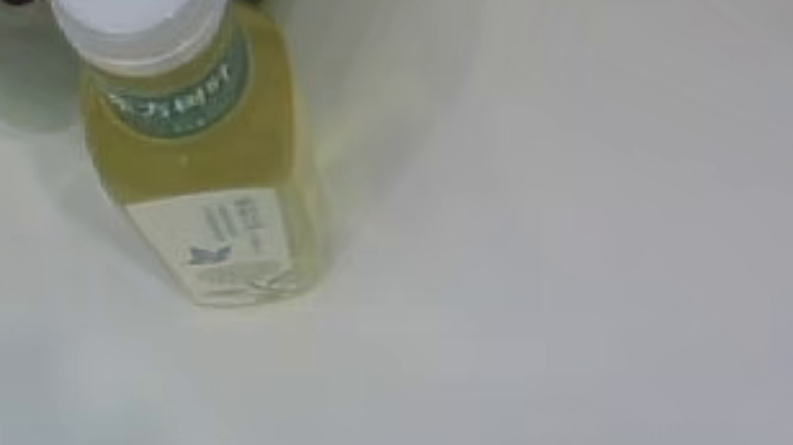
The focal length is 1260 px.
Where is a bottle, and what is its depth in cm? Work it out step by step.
Location: (199, 145)
Endpoints: (87, 122), (289, 69)
Size in the image = √((289 - 87)² + (122 - 69)²) = 209 px
True size ≈ 5.7 cm
Depth = focal length · true size / size in the image = 1260 · 5.7 / 209 = 34.4 cm
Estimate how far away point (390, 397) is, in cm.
45.9
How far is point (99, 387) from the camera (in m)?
0.474
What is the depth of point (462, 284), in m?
0.468
